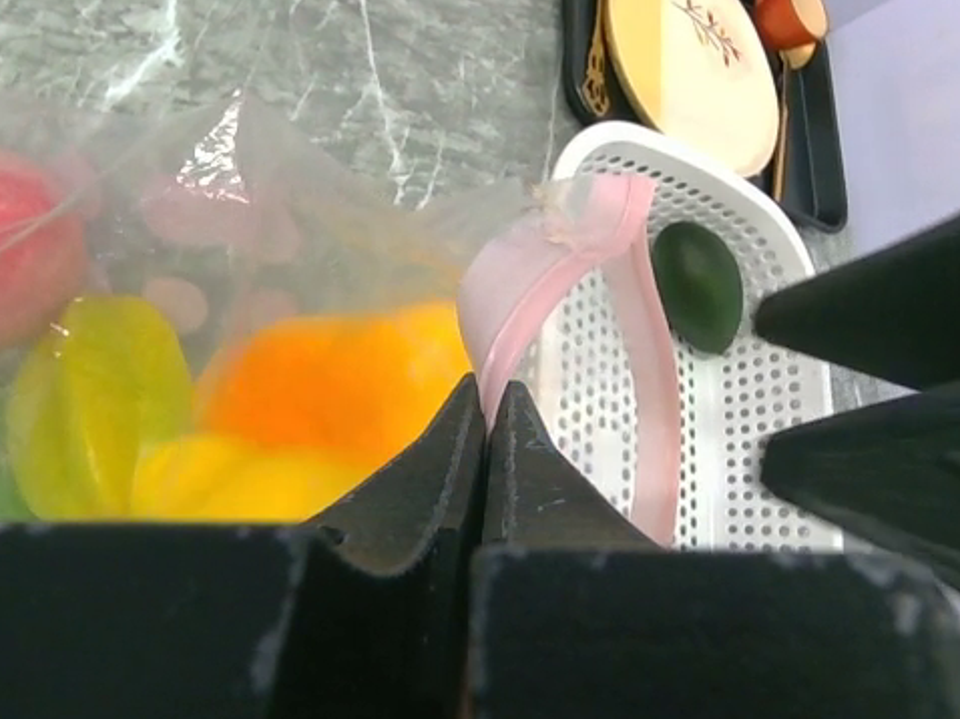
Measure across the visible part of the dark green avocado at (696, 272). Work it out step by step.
Physical size ≈ 9.4 cm
Edges: (681, 223), (720, 352)
Apparent size = √((720 - 681)² + (352 - 223)²) = 135 px
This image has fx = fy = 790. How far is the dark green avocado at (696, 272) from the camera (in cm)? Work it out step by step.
Depth = focal length × physical size / apparent size = 790 × 9.4 / 135 = 55.0 cm
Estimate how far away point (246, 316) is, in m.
0.331
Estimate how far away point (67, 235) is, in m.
0.297
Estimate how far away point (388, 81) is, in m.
0.455
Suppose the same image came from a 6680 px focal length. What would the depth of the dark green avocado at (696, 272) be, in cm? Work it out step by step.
Depth = focal length × physical size / apparent size = 6680 × 9.4 / 135 = 465.1 cm
